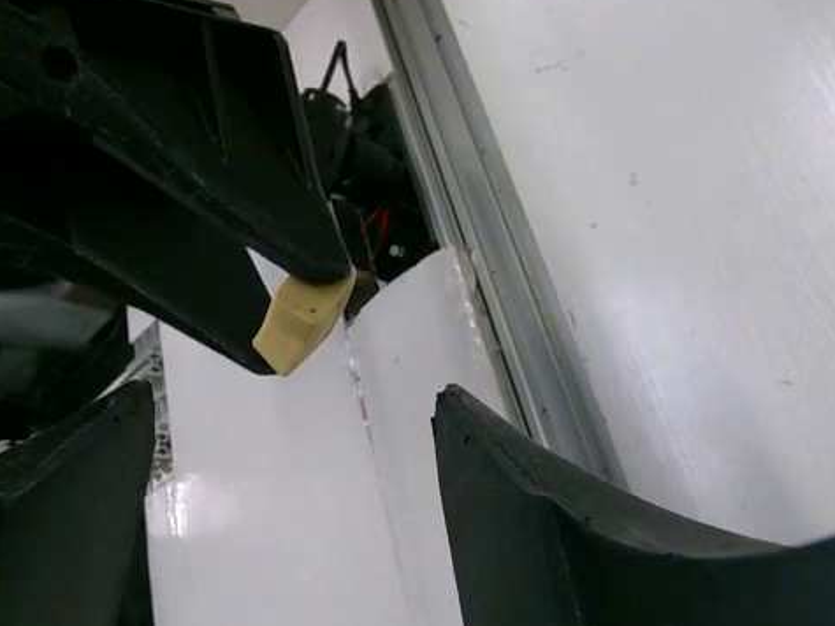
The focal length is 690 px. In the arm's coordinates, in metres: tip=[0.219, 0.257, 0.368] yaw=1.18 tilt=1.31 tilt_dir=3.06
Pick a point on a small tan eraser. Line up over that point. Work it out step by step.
Small tan eraser: at (306, 312)
Where the gripper would land: (807, 469)
Offset right in the image ≈ -0.005 m
Offset up in the image ≈ 0.023 m
Image right, in the arm's axes = (cos(yaw), sin(yaw)) = (cos(1.18), sin(1.18)) = (0.381, 0.925)
Image up, in the arm's axes = (-sin(yaw), cos(yaw)) = (-0.925, 0.381)
Move = offset right × image right + offset up × image up = -0.005 × (0.381, 0.925) + 0.023 × (-0.925, 0.381) = (-0.023, 0.004) m
New position = tip + move = (0.219, 0.257) + (-0.023, 0.004) = (0.196, 0.261) m
Distance to move = √((-0.023)² + 0.004²) = 0.023 m
Already lined up (within 0.02 m)? 0.023 ≥ 0.02, so no
